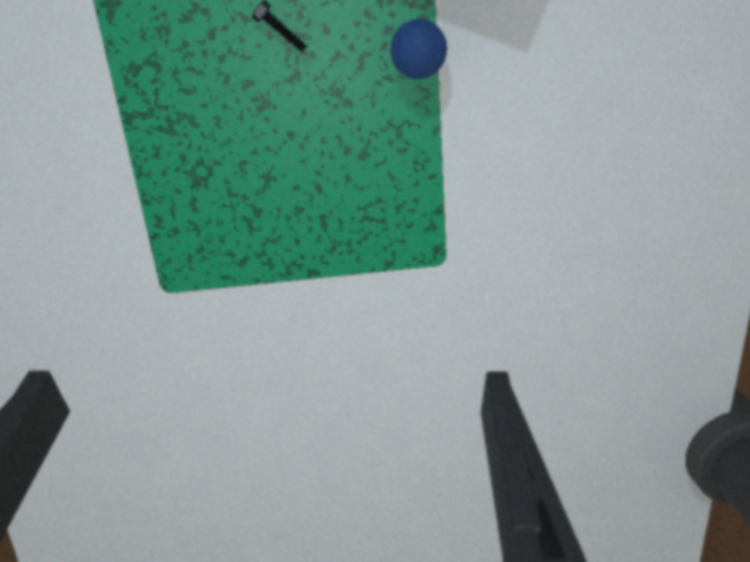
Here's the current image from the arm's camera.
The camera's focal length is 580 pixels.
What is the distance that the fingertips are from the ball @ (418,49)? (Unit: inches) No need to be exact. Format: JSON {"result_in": 11}
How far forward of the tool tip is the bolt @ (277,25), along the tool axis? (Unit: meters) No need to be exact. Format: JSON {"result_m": 0.30}
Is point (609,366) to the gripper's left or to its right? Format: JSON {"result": "right"}
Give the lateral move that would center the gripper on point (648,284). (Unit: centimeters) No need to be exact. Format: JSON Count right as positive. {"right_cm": 24}
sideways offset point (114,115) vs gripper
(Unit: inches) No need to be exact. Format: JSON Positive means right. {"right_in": -6}
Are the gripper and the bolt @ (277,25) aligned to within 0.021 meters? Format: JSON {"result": false}
